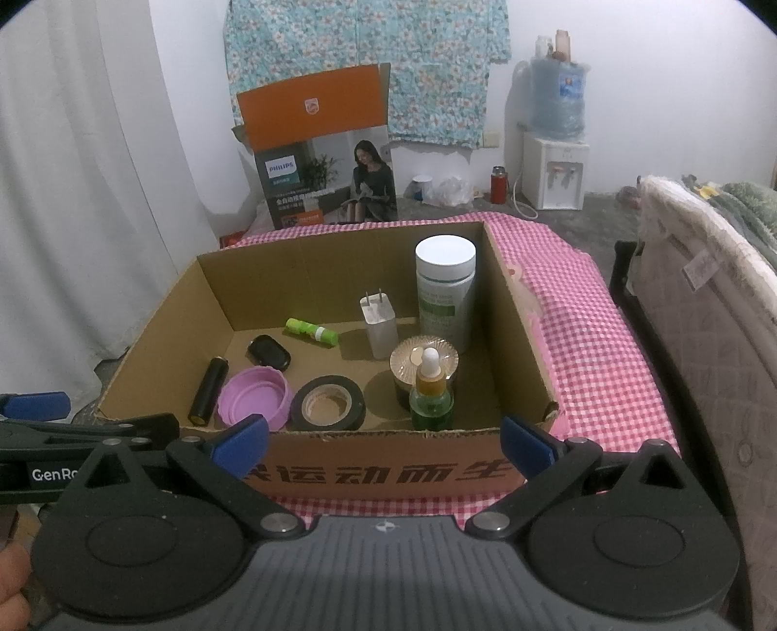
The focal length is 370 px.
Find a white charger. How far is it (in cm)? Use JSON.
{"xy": [378, 321], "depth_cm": 33.0}
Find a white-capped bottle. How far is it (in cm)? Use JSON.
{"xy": [445, 290], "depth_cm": 29.7}
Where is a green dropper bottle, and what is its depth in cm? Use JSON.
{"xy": [431, 390], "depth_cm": 23.7}
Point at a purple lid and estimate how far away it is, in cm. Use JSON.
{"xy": [253, 402], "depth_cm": 32.9}
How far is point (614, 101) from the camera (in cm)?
127.9
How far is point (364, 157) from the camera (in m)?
1.054
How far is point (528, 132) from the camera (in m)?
1.443
